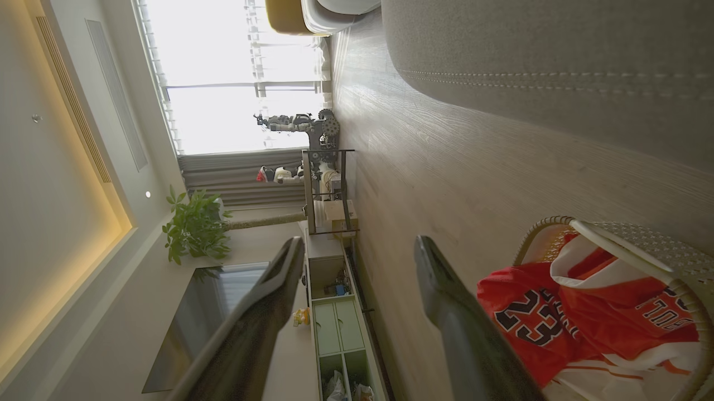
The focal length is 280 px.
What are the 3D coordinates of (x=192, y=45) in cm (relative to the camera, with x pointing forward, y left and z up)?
(337.2, 202.0, 191.5)

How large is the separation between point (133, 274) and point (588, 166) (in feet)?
13.194

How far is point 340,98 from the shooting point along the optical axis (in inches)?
118.76

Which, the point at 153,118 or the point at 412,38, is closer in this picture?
the point at 412,38

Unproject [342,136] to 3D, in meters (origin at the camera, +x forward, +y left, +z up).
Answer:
(3.105, 0.144, 0.719)

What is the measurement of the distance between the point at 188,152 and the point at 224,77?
1.224m

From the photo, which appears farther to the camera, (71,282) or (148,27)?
(148,27)

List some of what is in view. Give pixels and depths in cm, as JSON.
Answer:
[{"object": "jersey", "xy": [524, 312], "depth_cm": 42.9}, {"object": "metal desk", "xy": [326, 189], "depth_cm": 322.8}, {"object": "potted plant", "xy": [194, 226], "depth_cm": 352.5}, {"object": "low cabinet", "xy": [334, 328], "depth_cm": 185.2}]

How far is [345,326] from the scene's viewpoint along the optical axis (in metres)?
1.864

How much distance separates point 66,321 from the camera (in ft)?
7.448

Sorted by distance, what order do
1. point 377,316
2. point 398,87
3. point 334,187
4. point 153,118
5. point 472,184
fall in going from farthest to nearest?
point 153,118 → point 334,187 → point 377,316 → point 398,87 → point 472,184

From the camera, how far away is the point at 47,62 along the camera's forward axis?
8.170 feet

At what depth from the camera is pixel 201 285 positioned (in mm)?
2984

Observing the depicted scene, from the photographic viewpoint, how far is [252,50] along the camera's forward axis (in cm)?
344.5

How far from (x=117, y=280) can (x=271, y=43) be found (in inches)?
127.97

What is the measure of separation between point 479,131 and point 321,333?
1605mm

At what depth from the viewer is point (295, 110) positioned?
3819mm

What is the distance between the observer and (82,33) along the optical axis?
2759mm
